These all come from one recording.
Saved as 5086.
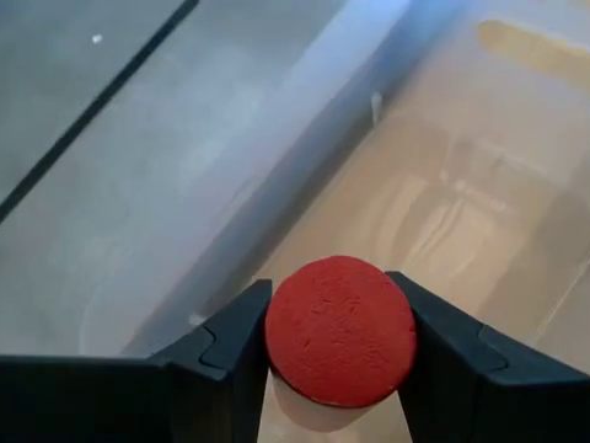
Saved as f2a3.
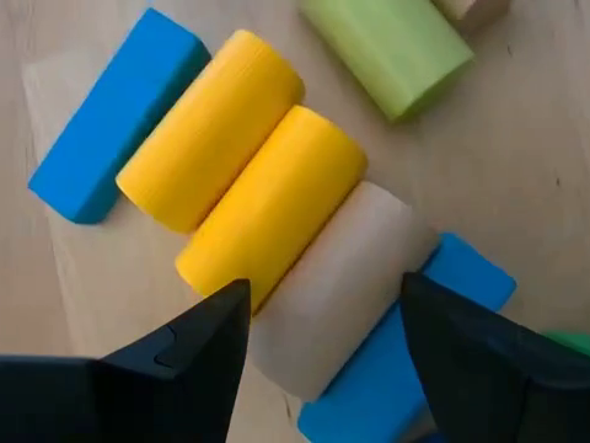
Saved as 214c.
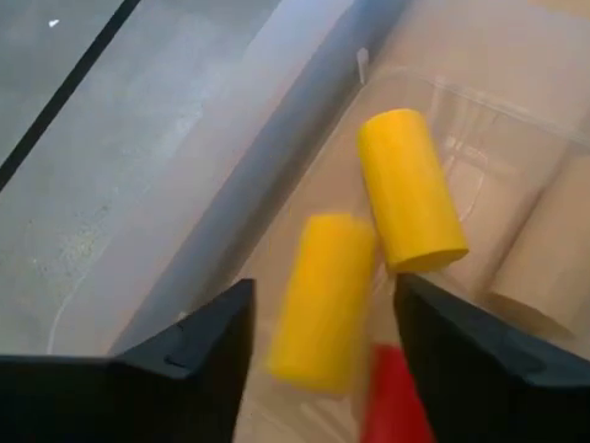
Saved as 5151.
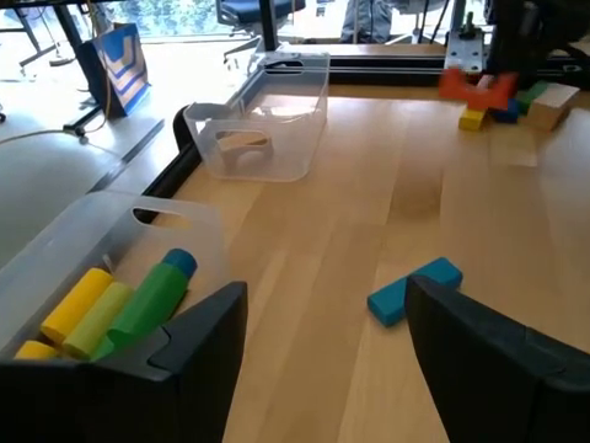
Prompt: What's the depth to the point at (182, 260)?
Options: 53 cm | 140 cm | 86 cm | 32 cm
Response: 32 cm

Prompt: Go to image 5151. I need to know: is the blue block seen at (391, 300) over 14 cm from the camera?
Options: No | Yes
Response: Yes

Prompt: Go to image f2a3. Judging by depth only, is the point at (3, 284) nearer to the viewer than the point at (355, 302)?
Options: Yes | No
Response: No

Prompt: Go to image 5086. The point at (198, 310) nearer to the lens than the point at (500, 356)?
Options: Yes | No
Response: No

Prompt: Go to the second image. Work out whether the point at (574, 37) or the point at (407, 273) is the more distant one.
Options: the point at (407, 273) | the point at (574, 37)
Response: the point at (574, 37)

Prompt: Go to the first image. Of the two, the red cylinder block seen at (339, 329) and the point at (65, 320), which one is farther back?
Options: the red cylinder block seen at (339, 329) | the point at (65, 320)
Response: the point at (65, 320)

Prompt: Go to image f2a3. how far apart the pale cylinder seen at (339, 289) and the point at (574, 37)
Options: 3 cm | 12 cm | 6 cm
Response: 12 cm

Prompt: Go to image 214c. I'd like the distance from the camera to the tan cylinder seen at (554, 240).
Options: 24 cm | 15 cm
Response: 15 cm

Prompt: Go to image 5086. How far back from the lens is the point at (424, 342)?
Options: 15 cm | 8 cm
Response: 8 cm

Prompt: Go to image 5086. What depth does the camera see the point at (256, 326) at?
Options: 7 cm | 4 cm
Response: 7 cm

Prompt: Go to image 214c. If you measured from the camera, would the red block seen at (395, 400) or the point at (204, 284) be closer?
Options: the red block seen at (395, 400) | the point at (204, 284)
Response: the red block seen at (395, 400)

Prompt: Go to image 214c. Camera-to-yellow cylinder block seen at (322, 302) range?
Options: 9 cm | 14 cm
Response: 14 cm

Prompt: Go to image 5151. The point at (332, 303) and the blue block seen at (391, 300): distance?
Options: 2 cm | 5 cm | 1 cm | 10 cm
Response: 5 cm

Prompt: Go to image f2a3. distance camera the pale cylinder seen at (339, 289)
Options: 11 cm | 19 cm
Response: 11 cm

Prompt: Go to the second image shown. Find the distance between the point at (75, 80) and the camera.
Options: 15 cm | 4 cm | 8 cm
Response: 15 cm

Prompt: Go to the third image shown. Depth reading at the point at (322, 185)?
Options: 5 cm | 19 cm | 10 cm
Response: 19 cm

